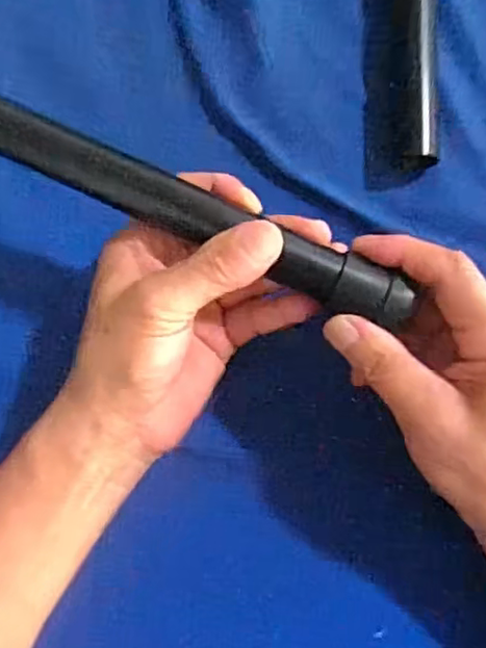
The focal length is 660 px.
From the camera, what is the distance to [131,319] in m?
0.283

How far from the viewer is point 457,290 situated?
11.20 inches

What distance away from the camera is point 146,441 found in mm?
308

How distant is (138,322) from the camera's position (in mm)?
283

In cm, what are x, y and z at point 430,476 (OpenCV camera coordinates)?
(8.5, 7.0, 29.6)

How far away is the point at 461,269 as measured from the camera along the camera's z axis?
11.19 inches

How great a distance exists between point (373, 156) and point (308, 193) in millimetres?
42

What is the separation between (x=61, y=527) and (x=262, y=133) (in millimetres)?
232

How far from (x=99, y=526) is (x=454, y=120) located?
291 mm

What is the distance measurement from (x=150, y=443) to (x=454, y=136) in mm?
238

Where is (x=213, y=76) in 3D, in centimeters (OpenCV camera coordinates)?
(-1.7, -13.6, 37.8)

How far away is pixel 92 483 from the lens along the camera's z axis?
0.987ft

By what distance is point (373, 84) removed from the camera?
0.385 meters

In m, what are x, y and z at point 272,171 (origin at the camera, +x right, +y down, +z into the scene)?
(0.016, -0.084, 0.378)

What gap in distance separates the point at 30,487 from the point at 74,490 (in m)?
0.019

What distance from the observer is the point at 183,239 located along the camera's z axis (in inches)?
12.36

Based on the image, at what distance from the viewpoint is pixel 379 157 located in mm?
379

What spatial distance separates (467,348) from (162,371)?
132 mm
